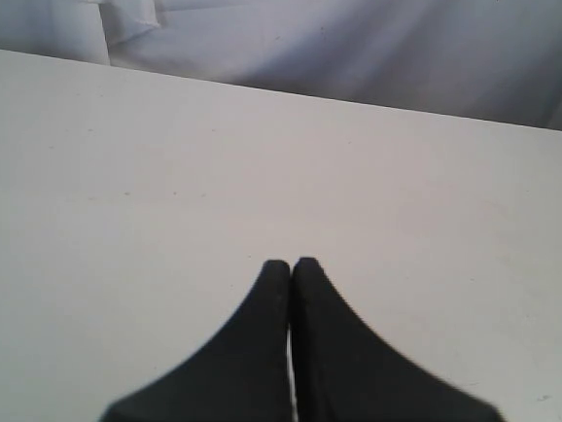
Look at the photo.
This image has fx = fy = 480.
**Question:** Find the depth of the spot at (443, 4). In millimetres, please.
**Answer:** 771 mm.

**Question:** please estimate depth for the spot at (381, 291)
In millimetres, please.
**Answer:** 380 mm.

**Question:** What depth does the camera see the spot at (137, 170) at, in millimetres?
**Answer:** 479 mm.

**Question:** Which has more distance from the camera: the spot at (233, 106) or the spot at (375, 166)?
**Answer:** The spot at (233, 106).

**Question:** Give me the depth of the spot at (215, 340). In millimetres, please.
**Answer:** 80 mm.

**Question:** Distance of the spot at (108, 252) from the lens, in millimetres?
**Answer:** 384 mm.

